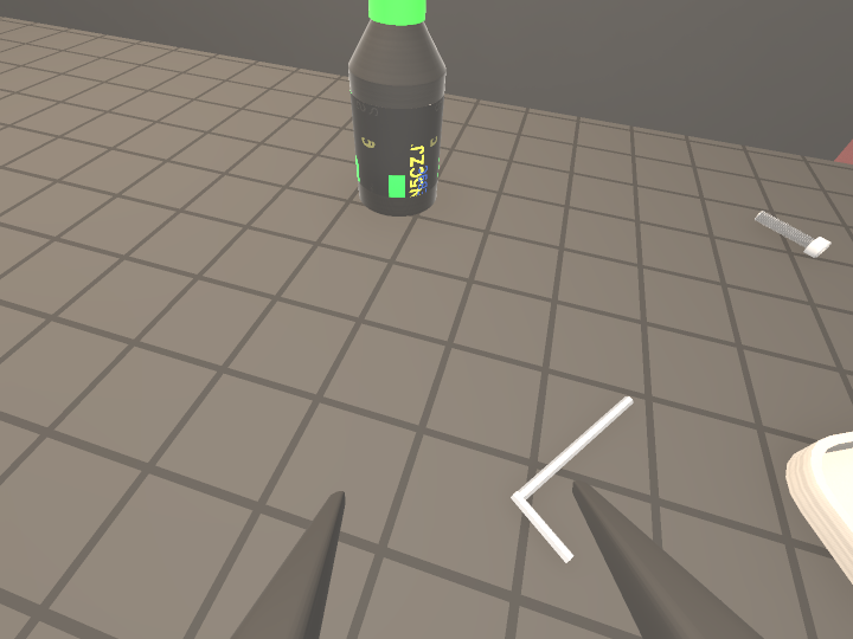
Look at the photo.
Along its own axes, the gripper should go toward the bottle by 2 centimeters left and 13 centimeters up.
The along-axis distance from the fingertips to the bottle works out to 16 centimeters.
Centering the tool tip on the hex key calls for a sideways translation of 5 centimeters right.
To face the bolt head-on, the hand should translate 25 centimeters right and 6 centimeters up.
